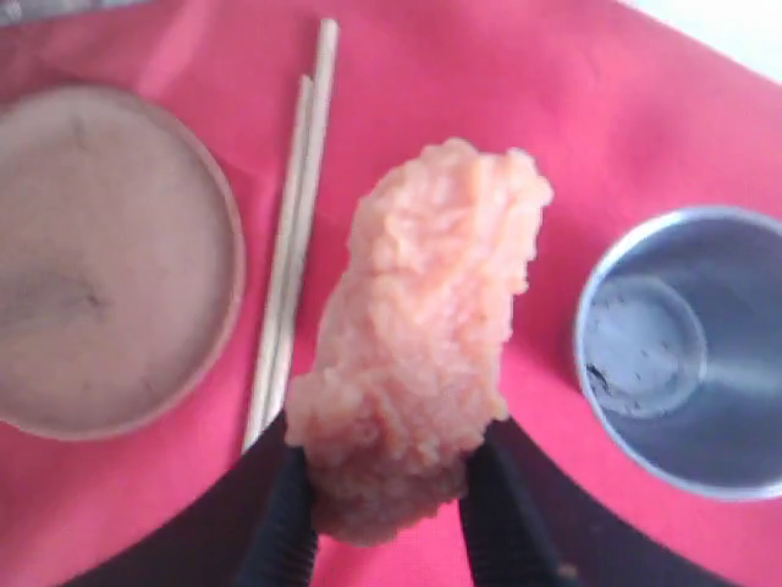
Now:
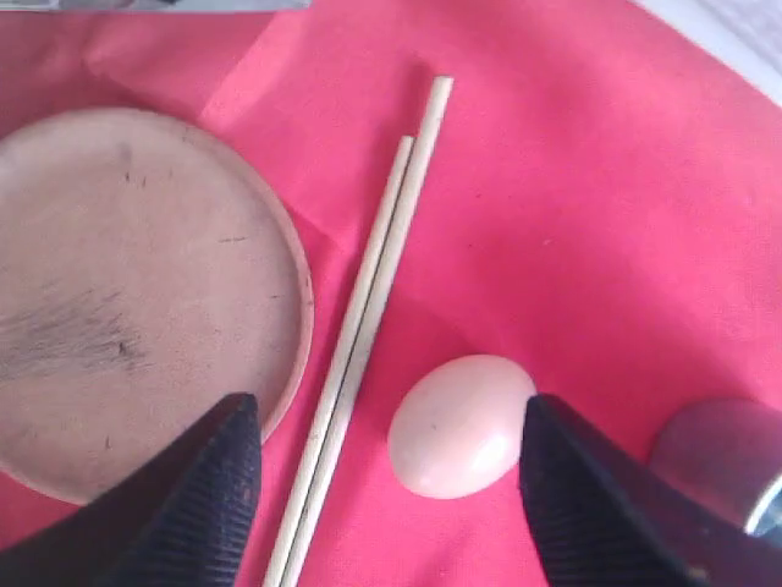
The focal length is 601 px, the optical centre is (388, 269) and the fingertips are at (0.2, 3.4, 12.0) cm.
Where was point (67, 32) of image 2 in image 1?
[25, 39]
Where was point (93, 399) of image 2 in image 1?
[73, 348]
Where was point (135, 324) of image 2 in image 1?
[99, 276]
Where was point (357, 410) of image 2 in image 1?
[298, 329]
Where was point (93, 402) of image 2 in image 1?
[73, 351]
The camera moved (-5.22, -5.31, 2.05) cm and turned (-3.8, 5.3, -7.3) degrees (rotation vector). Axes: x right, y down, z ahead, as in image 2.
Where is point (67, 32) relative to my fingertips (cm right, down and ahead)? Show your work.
Same point in image 1: (25, 39)
Lens distortion: small
Without the rotation = (25, 39) rotated by (3.8, -5.3, 7.3) degrees = (-30, -77)
Parallax in y = -77 - 32 = -109 px
Pixels from centre = -77 - 269 = -346 px
Depth = (focal length * move down - pixels from centre * move ahead) / parallax = (601 * (-5.31) - (-346) * 2.05) / (-109) = (-3191.31 - (-709.3)) / (-109) = -2482.01 / (-109) = 22.8 cm
Right of the camera ~ -12.0 cm
Down from the camera ~ -8.9 cm
Offset = (right, down, depth) - fingertips = (-12.0, -8.9, 22.8) - (0.2, 3.4, 12.0) = (-12.2, -12.3, 10.8) cm
Would the fingertips close on that exact spot? no
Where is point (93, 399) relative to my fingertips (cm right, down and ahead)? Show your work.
Same point in image 1: (73, 348)
Lens distortion: small
Without the rotation = (73, 348) rotated by (3.8, -5.3, 7.3) degrees = (-5, 265)
Parallax in y = 265 - 399 = -134 px
Pixels from centre = 265 - 269 = -4 px
Depth = (focal length * move down - pixels from centre * move ahead) / parallax = (601 * (-5.31) - (-4) * 2.05) / (-134) = (-3191.31 - (-8.2)) / (-134) = -3183.11 / (-134) = 23.8 cm
Right of the camera = (x - centre x) * depth / focal length = (93 - 388) * 23.8 / 601 = -11.7 cm
Down from the camera = (y - centre y) * depth / focal length = (399 - 269) * 23.8 / 601 = 5.1 cm
Offset = (right, down, depth) - fingertips = (-11.7, 5.1, 23.8) - (0.2, 3.4, 12.0) = (-11.9, 1.7, 11.8) cm
Would the fingertips close on that exact spot? no
